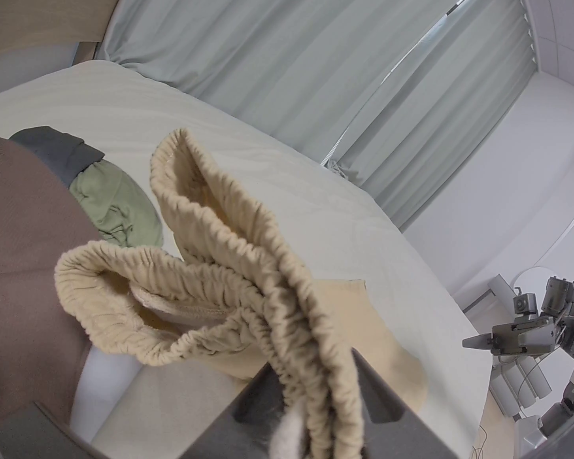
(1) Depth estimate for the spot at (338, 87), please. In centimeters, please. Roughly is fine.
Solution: 102 cm
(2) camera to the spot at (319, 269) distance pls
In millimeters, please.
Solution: 382 mm
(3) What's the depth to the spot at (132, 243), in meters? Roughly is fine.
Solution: 0.19 m
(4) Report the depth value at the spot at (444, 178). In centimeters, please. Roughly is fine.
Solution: 167 cm
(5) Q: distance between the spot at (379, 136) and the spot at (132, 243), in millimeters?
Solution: 1493 mm
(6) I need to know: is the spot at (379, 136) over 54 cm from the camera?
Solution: Yep
